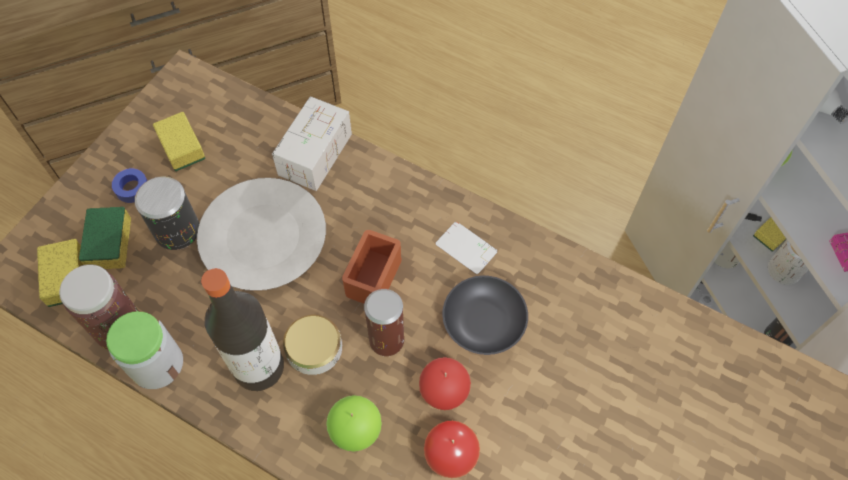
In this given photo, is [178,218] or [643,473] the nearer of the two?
[643,473]

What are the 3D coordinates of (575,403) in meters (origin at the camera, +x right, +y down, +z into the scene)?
(0.221, 0.239, 1.211)

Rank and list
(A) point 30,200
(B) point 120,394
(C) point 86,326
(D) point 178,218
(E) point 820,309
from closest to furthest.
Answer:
(C) point 86,326, (D) point 178,218, (E) point 820,309, (B) point 120,394, (A) point 30,200

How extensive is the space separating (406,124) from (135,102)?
1.175 metres

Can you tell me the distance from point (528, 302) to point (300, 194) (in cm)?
41.0

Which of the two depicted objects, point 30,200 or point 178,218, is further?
point 30,200

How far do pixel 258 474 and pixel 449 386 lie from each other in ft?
3.476

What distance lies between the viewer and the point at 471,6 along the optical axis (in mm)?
2774

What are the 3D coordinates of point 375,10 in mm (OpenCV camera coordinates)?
(-162, -765, 2764)

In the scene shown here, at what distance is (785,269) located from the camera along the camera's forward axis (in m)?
1.784

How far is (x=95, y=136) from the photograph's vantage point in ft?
7.394

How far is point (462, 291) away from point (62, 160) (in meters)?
1.485

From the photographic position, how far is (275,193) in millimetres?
1366

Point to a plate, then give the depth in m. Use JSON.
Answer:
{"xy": [262, 233], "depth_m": 1.338}

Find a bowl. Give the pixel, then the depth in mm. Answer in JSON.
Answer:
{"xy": [485, 315], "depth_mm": 1272}

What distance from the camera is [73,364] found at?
7.129ft

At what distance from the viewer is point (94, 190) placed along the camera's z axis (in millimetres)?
1380

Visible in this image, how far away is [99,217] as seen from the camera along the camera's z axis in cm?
131.3

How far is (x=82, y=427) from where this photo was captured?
209.4cm
